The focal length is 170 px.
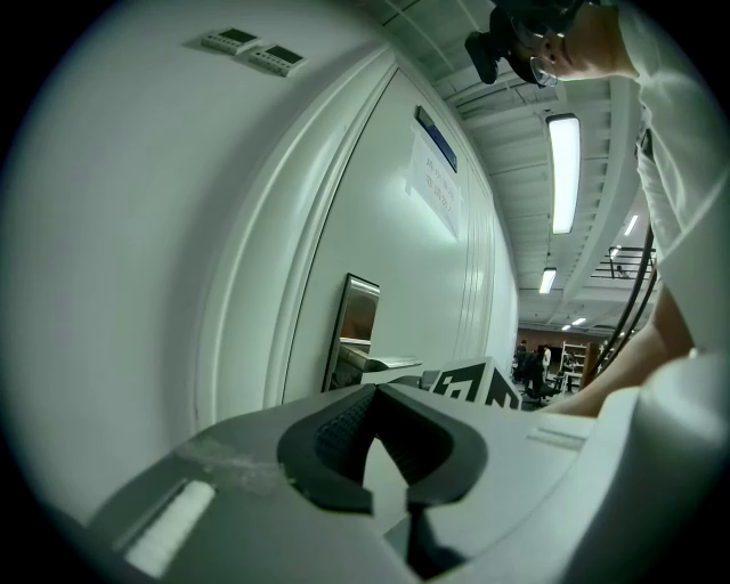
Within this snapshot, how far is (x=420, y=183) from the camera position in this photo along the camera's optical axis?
400 millimetres

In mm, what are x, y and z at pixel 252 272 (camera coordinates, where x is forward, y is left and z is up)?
(165, 123, 23)

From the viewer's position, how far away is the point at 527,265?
207.7 centimetres

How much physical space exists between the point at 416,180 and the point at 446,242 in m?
0.20

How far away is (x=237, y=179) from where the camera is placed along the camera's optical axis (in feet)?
0.47

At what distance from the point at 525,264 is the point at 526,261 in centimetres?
7.0

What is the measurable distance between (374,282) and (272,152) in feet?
0.81

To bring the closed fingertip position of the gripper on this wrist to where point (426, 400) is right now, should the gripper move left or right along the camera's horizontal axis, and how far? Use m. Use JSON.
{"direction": "right", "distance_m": 0.021}

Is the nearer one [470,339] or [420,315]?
[420,315]

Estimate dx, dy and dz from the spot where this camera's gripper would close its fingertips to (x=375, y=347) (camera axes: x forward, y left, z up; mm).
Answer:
(206, -8, -48)

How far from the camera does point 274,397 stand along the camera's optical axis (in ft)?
0.64

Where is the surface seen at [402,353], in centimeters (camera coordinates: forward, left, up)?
(36.8, -7.7, -13.3)

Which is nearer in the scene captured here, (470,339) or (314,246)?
(314,246)

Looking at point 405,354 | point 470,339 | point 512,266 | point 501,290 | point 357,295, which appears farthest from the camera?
point 512,266

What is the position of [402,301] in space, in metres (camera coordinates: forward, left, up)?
(0.359, -0.073, -0.017)

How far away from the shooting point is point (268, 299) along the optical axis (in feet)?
0.60

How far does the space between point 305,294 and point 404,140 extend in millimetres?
460

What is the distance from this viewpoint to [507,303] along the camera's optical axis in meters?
1.42

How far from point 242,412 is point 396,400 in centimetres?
20.4

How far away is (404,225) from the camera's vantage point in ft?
1.18

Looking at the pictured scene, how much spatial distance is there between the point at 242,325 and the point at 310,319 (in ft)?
0.30

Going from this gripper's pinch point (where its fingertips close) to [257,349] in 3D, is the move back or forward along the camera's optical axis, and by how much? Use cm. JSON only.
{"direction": "forward", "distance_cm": 6.5}

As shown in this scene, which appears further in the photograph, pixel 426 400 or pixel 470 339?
pixel 470 339

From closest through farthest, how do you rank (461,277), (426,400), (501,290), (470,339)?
(426,400) < (461,277) < (470,339) < (501,290)

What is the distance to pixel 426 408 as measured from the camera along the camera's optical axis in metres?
0.07

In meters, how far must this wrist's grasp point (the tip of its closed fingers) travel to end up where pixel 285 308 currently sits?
0.15

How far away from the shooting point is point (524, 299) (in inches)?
115.85
